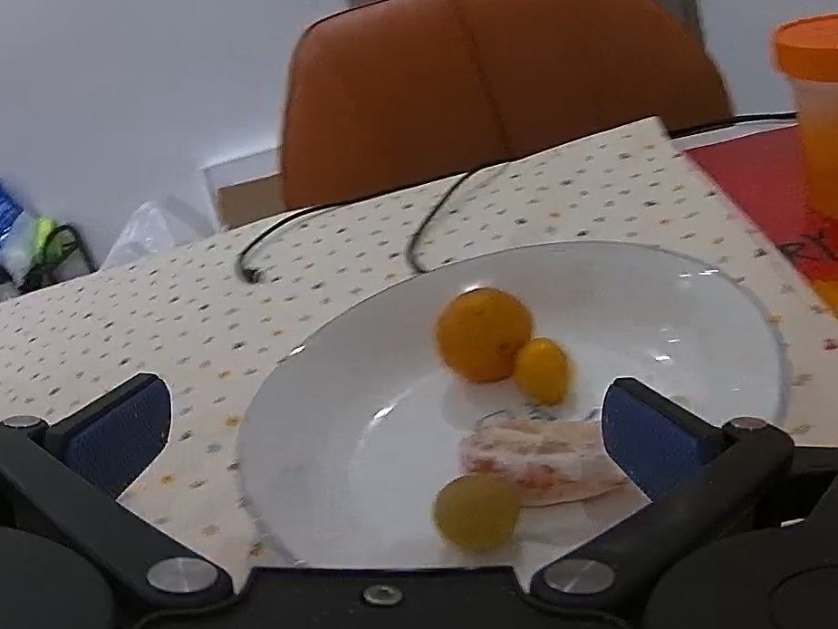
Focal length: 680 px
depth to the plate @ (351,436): 27.9 centimeters
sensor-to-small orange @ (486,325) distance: 28.1 centimeters
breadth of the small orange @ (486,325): 3.7 centimeters
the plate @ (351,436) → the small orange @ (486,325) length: 7.5 centimeters
